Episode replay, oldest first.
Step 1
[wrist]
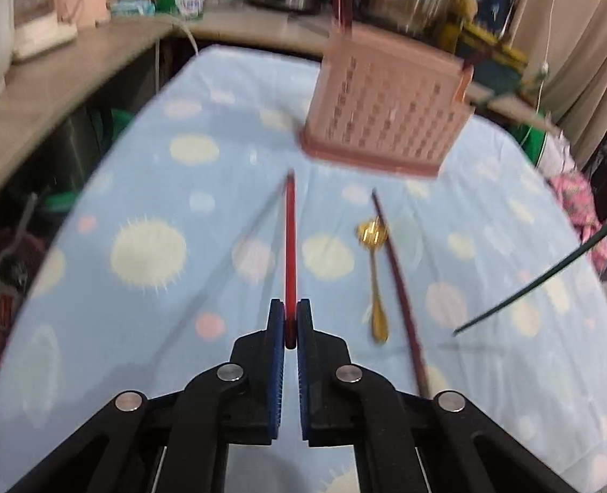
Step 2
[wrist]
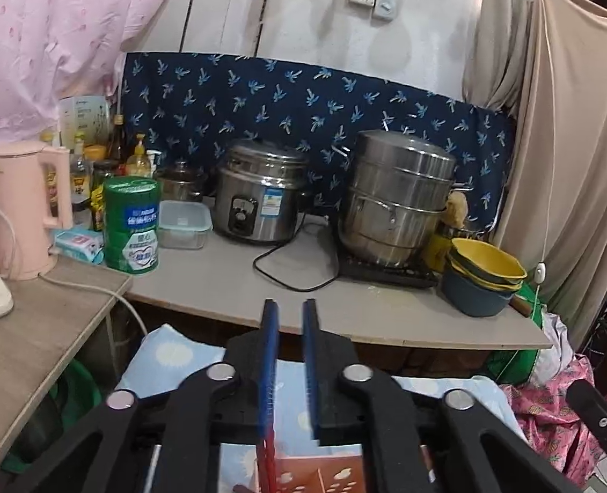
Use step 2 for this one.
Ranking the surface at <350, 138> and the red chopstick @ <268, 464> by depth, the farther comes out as the surface at <350, 138>.
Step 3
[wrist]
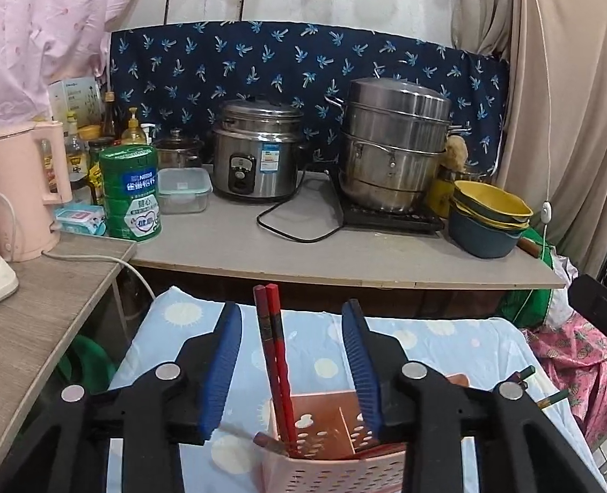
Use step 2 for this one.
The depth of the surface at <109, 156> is 0.881 m.
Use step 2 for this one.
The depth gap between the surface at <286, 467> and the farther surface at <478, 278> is 0.475 m.
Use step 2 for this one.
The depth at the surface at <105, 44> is 0.732 m.
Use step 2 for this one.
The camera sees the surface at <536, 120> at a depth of 0.873 m.
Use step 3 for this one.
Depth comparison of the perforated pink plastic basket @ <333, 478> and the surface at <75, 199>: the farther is the surface at <75, 199>.
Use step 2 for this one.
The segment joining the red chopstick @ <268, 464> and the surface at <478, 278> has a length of 0.676 m.
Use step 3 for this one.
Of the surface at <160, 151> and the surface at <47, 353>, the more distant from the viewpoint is the surface at <160, 151>.
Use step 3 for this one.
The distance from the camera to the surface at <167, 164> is 0.922 m.
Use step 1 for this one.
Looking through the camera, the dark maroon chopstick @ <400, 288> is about 0.272 m away.
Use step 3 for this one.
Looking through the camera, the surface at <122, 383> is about 0.357 m away.
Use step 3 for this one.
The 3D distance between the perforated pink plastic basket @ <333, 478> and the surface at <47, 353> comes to 0.366 m.
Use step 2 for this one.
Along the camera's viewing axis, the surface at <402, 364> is 0.836 m out.
